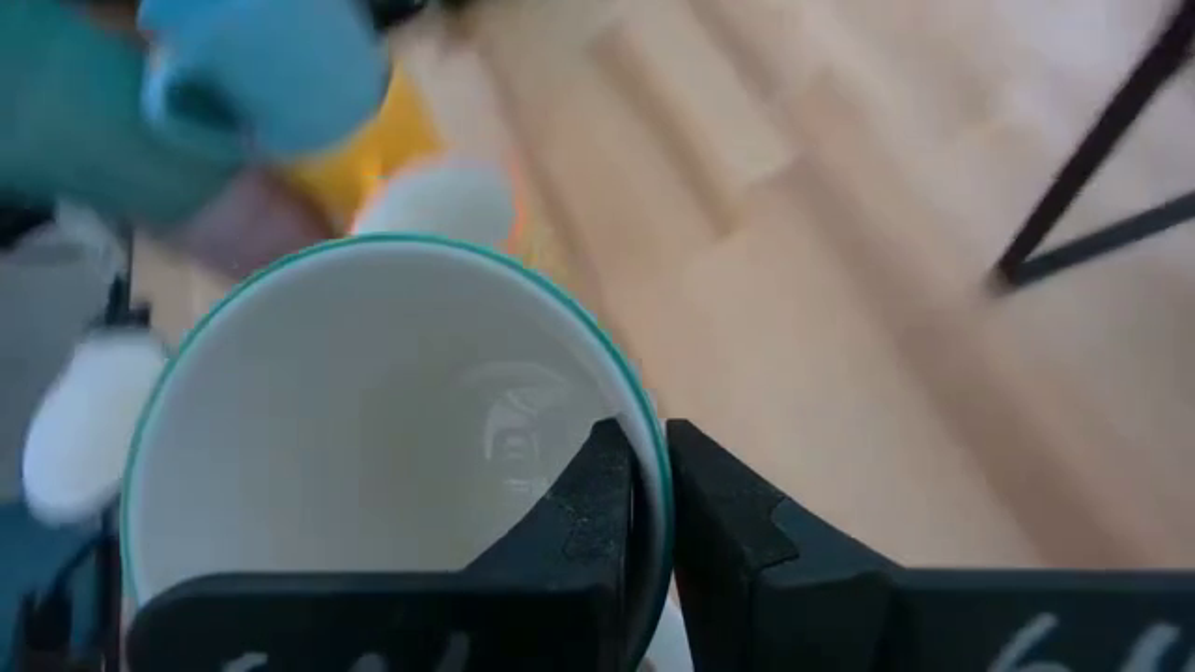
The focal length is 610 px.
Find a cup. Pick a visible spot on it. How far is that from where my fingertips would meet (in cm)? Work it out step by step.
Where the fingertips would meet: pixel (647, 442), depth ≈ 10.9 cm
Cup: pixel (383, 394), depth ≈ 11.8 cm
Forward = object depth − fingertip depth = 11.8 − 10.9 = 0.9 cm
Right of the fingertips ≈ -5.1 cm
Down from the fingertips ≈ -0.8 cm
Distance = √(forward² + right² + down²) = √(0.9² + (-5.1)² + (-0.8)²) = 5.2 cm
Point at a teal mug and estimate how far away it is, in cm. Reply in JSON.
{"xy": [267, 75], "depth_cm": 27.6}
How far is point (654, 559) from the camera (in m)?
0.081
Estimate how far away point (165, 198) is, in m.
0.295
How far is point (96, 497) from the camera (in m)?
0.250
